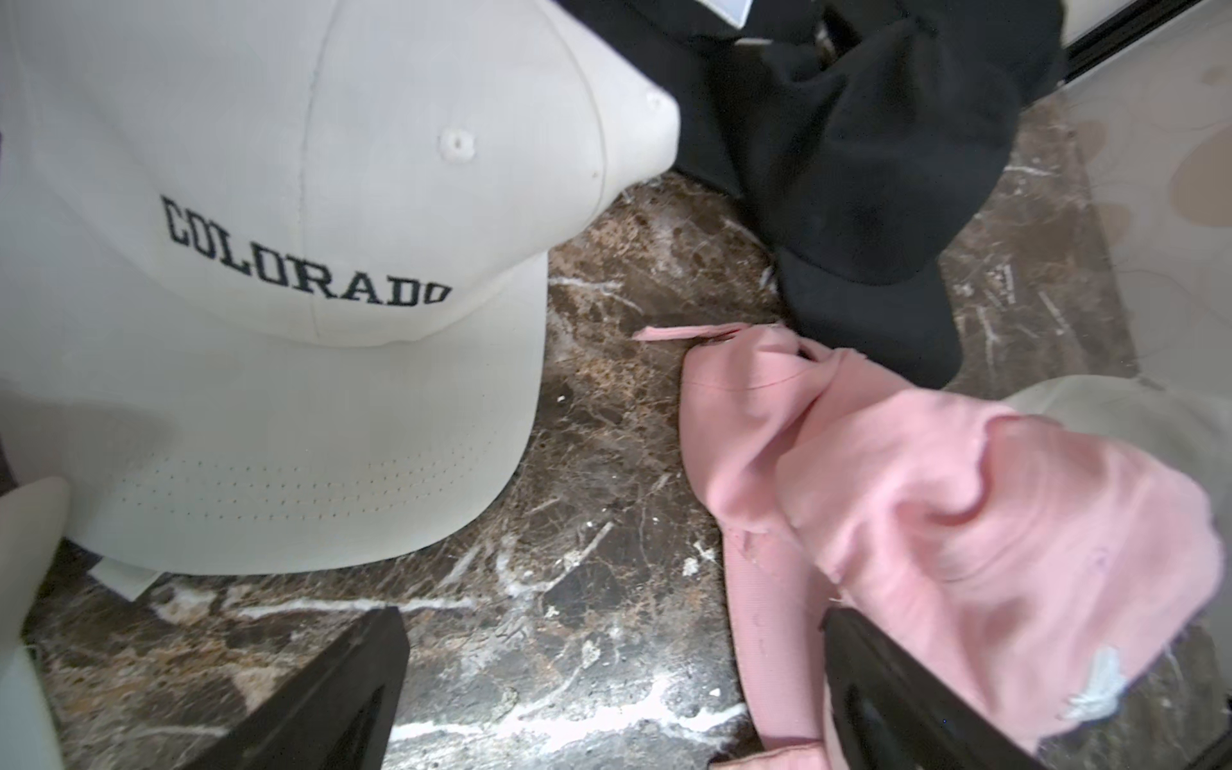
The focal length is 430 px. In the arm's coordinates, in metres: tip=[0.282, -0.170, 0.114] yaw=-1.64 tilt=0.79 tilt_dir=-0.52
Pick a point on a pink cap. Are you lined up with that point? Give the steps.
Pink cap: at (933, 500)
Going straight down, the gripper lands at: (515, 559)
Error right in the image ≈ 0.129 m
Error up in the image ≈ 0.023 m
Image right, in the arm's axes = (cos(yaw), sin(yaw)) = (cos(-1.64), sin(-1.64)) = (-0.069, -0.998)
Image up, in the arm's axes = (-sin(yaw), cos(yaw)) = (0.998, -0.069)
Move = error right · image right + error up · image up = 0.129 · (-0.069, -0.998) + 0.023 · (0.998, -0.069) = (0.014, -0.130) m
New position = tip + move = (0.282, -0.170) + (0.014, -0.130) = (0.296, -0.300) m
Length of the move = √(0.014² + (-0.130)²) = 0.131 m
Lined up (within 0.02 m)? 0.131 ≥ 0.02, so no
